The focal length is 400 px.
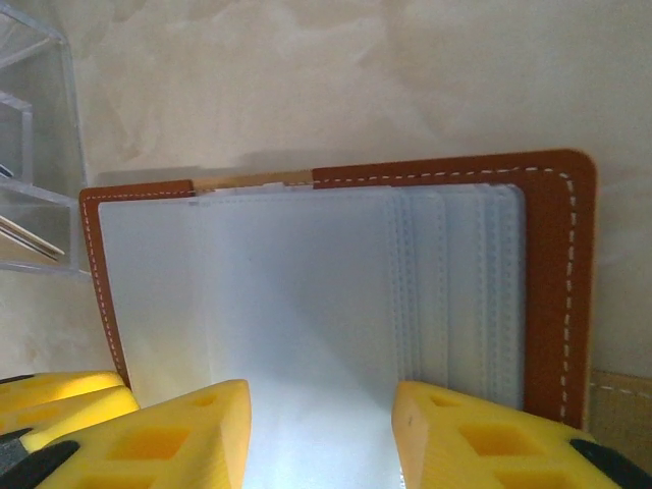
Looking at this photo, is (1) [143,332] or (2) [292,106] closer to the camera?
(2) [292,106]

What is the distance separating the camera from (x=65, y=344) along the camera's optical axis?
190 millimetres

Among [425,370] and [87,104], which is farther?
[87,104]

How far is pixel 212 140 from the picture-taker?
119 millimetres

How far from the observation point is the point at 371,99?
0.298 ft

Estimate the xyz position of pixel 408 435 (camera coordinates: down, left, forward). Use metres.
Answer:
(0.041, -0.018, 0.087)

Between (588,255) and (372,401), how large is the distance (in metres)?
0.06

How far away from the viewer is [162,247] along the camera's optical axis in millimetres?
128

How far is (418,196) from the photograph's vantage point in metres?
0.08

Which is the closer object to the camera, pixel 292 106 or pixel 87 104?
pixel 292 106

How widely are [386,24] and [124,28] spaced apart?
0.10 m

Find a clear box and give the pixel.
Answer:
(36,153)

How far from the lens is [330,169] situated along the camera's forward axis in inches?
3.75

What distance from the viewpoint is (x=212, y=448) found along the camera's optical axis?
0.07 metres

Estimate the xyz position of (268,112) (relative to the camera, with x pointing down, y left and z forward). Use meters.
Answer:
(-0.036, 0.015, 0.106)

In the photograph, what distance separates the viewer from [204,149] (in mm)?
121

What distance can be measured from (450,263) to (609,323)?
30 mm

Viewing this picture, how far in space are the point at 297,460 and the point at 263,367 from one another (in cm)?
2.9
